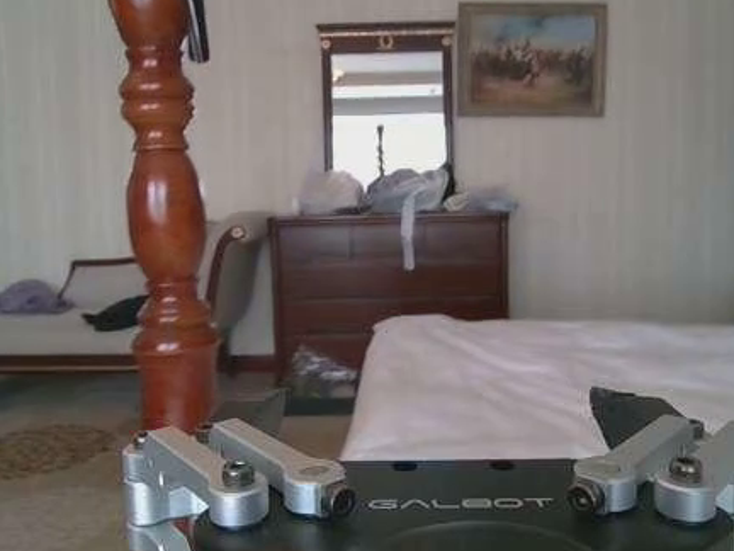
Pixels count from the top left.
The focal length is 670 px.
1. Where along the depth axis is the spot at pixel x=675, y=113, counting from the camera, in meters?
3.57 m
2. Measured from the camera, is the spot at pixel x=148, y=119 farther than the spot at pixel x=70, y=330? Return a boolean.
false
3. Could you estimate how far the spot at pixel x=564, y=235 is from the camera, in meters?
3.68 m
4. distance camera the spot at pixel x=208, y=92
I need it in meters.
3.69 m
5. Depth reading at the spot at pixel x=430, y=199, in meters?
3.29 m
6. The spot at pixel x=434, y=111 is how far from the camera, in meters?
3.61 m
